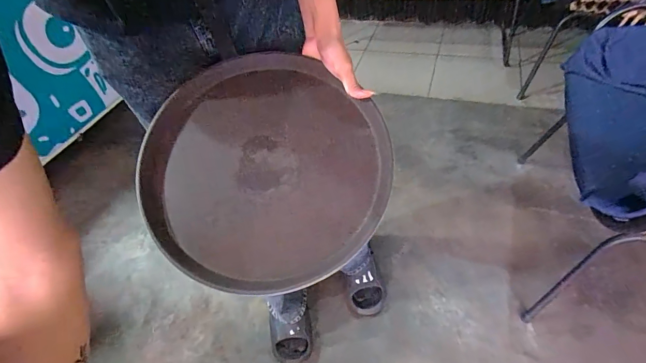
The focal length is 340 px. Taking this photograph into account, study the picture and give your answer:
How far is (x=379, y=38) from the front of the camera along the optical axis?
6.233 ft

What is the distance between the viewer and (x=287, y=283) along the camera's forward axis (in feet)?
1.377

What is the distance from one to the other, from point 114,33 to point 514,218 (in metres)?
1.156

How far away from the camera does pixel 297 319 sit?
2.869 ft

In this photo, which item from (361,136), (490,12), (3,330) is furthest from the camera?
(490,12)

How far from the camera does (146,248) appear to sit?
1.152 meters

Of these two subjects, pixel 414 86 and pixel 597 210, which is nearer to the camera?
pixel 597 210

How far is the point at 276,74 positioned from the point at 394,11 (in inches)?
63.66

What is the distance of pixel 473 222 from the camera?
114.5 centimetres

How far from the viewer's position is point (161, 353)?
885mm

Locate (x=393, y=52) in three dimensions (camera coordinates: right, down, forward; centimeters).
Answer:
(37.7, -69.4, 185.2)

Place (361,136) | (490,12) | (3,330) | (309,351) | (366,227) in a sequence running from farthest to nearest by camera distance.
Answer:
(490,12)
(309,351)
(361,136)
(366,227)
(3,330)

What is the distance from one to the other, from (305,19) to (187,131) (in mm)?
232

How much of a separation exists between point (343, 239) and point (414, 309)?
0.601 m

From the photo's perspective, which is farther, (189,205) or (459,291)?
(459,291)

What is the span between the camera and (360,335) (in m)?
0.899

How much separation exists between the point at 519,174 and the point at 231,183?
42.88 inches

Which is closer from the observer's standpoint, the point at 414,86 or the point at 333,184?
the point at 333,184

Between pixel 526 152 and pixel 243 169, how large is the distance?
1151 millimetres

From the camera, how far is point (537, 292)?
0.952 metres

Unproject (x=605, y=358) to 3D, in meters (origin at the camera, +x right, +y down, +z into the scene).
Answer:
(0.676, 0.423, 0.824)

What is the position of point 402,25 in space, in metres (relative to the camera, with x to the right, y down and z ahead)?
(0.423, -0.830, 1.833)

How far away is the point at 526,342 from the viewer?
0.857 meters
